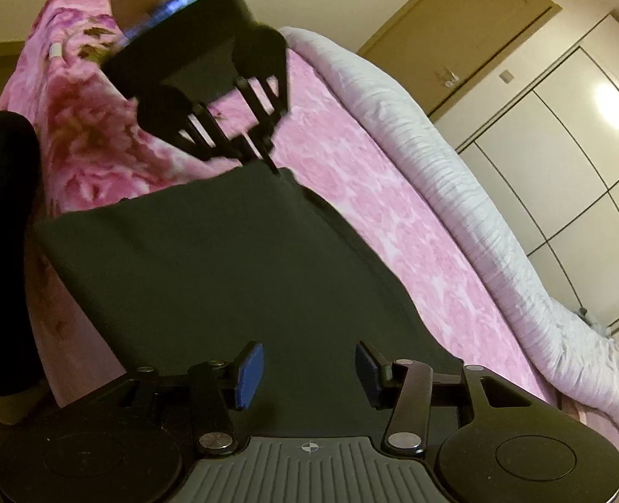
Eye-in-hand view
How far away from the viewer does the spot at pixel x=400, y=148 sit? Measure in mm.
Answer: It's roughly 818 millimetres from the lens.
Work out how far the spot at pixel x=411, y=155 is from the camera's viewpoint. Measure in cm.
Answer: Close to 81 centimetres.
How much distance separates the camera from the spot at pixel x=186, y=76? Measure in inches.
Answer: Maybe 7 inches.
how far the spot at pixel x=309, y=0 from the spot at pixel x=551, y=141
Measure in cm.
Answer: They're about 164 centimetres apart.
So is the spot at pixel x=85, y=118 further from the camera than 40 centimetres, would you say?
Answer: no
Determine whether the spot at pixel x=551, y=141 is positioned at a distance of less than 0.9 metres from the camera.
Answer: no
